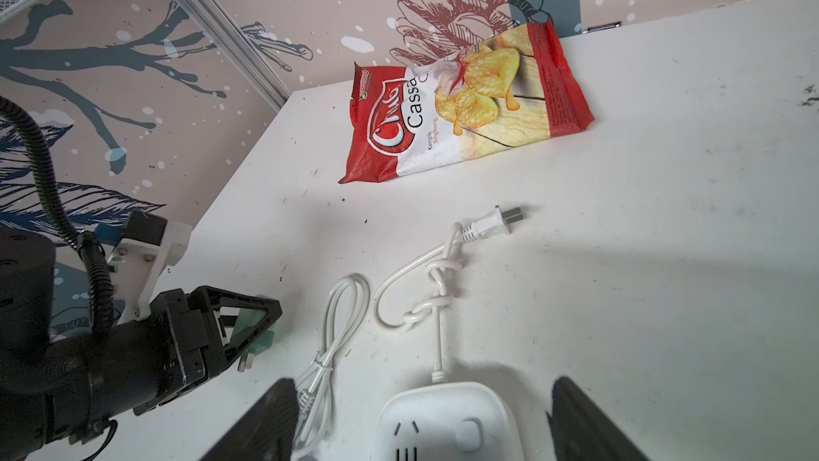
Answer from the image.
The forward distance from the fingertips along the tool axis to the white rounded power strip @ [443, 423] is 68 millimeters.
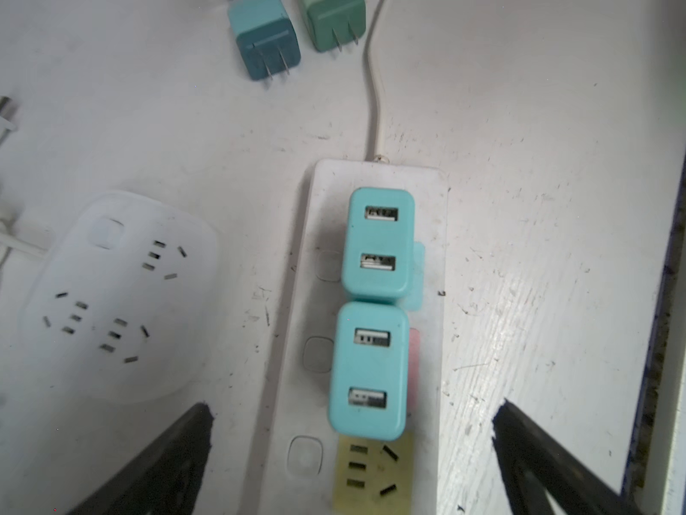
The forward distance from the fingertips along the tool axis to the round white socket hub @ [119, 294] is 68 millimeters.
